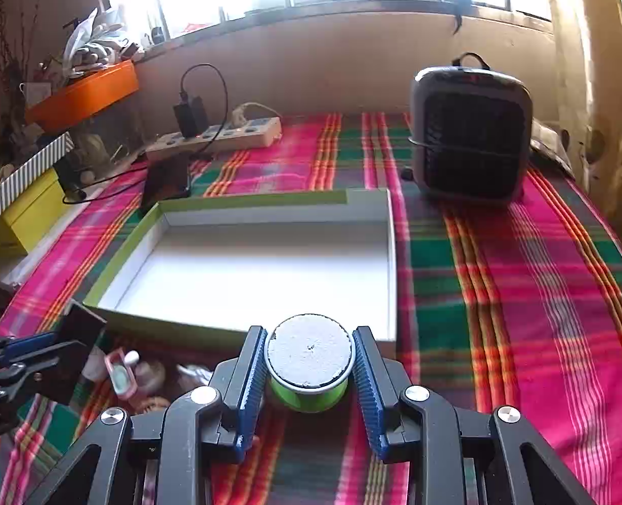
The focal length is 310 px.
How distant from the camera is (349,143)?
0.430 metres

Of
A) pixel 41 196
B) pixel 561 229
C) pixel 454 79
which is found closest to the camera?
pixel 454 79

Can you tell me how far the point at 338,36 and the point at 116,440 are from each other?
0.611 meters

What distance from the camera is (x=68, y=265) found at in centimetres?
31.6

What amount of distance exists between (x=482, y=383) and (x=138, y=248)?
31.4cm

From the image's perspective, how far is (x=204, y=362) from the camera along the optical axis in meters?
0.198

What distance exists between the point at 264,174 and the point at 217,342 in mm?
248

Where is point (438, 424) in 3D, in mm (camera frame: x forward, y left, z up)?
(65, -32, -43)

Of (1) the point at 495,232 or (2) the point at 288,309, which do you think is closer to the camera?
(2) the point at 288,309

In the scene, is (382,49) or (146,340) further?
(382,49)

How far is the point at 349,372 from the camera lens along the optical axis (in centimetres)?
10.3

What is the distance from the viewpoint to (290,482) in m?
0.134

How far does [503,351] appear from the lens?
0.169 metres

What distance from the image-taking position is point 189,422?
0.214 ft

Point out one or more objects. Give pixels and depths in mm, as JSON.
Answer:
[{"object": "grey fan heater", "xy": [470, 140], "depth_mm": 237}, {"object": "green spool", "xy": [308, 372], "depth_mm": 104}]

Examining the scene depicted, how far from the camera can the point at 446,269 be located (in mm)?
229

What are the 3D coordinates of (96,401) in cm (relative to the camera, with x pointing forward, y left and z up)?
(17.7, 16.5, -11.4)

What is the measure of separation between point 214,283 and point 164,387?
9.9 cm
